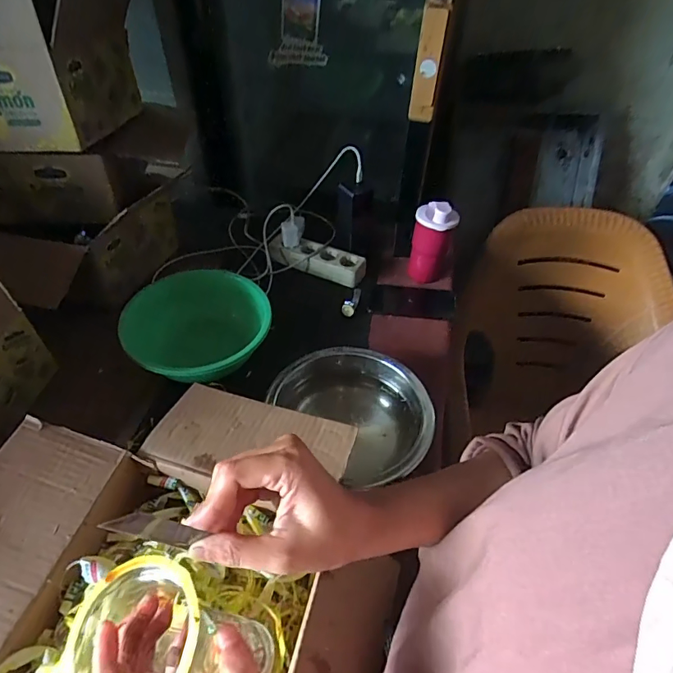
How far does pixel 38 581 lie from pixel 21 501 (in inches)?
3.23

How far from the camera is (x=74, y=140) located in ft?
2.19

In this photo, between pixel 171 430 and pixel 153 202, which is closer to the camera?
pixel 171 430

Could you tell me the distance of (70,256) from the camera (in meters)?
0.72

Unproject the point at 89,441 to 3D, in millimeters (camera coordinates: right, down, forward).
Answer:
(-274, 116, 495)

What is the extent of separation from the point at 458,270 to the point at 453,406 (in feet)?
1.24

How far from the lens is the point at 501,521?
261 mm

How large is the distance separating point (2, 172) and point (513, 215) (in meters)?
1.01

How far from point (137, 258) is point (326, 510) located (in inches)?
29.34

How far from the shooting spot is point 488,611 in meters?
0.24

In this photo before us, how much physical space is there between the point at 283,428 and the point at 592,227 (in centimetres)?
96.5

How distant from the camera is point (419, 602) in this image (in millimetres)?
319

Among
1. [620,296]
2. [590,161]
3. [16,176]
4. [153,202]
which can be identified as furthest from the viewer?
[590,161]

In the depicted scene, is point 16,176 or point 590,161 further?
point 590,161

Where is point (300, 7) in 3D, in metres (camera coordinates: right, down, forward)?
(-0.067, -0.600, 0.861)

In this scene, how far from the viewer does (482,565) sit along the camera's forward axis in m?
0.26

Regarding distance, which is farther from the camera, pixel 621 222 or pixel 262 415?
pixel 621 222

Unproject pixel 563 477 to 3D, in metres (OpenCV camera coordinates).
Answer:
(0.120, 0.075, 0.246)

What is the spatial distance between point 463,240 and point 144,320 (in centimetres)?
72.2

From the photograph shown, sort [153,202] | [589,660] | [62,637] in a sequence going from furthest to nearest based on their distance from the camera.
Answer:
1. [153,202]
2. [62,637]
3. [589,660]

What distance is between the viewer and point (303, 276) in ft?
3.00

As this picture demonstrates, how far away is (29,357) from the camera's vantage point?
0.65 meters

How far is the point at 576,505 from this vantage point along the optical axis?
0.748 feet
